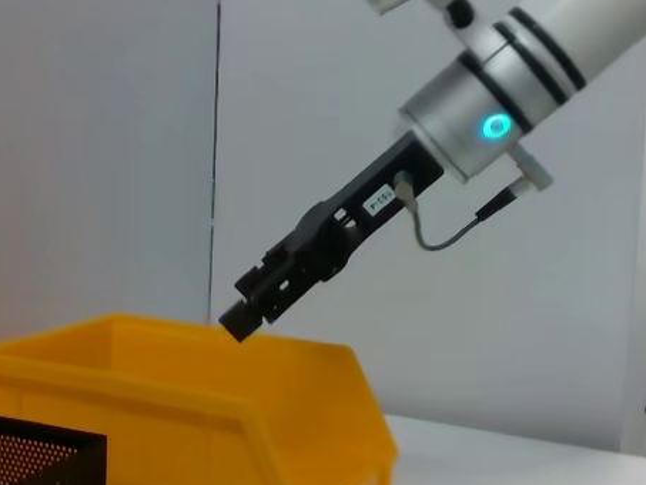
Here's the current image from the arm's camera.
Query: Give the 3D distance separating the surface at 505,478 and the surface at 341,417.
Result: 7.8 in
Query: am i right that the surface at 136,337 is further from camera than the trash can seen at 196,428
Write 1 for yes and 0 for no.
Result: 1
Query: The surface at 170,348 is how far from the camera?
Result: 22.9 in
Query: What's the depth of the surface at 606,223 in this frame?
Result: 30.5 in
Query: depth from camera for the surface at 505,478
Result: 26.6 in
